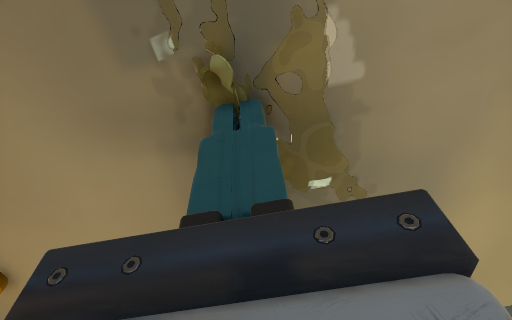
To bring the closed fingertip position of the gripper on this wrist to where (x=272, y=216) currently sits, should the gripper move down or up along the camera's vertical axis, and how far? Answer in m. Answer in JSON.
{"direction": "down", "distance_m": 0.032}

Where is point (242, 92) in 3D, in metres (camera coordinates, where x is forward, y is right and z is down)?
(0.141, -0.007, -0.033)

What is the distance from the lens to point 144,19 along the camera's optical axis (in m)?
0.12

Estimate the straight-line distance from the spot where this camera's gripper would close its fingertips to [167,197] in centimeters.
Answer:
7.3

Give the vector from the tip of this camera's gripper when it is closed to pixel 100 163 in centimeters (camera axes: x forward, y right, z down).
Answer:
(1.3, -8.3, 2.1)

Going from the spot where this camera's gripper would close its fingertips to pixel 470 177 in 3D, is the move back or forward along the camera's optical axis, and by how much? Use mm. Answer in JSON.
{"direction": "forward", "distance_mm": 35}

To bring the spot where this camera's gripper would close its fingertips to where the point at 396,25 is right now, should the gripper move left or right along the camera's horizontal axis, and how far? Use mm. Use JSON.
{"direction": "right", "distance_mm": 70}

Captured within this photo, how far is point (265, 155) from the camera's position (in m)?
0.10

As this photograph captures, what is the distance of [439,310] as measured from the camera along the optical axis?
0.04 meters

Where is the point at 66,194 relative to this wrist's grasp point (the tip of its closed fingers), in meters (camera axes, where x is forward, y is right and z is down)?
(0.026, -0.111, 0.040)

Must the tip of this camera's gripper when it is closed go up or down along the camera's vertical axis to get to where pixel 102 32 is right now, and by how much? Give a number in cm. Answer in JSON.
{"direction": "up", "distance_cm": 3.7}

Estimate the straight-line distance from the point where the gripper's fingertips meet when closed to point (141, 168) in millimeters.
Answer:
67

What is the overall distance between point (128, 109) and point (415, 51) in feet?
0.47

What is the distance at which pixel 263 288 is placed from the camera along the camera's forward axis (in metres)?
0.05

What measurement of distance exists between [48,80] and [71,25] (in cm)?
3.1

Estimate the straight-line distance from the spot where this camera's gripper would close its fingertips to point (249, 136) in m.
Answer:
0.04

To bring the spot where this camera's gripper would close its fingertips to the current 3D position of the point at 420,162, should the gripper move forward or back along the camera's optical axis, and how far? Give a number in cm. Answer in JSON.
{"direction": "forward", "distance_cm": 2.5}

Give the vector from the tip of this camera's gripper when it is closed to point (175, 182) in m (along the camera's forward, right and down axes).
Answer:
(0.025, -0.043, 0.033)

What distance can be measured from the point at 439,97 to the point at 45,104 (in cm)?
20.2

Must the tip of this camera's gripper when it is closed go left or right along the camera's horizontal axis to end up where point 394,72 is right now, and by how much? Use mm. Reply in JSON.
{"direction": "right", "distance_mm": 76}
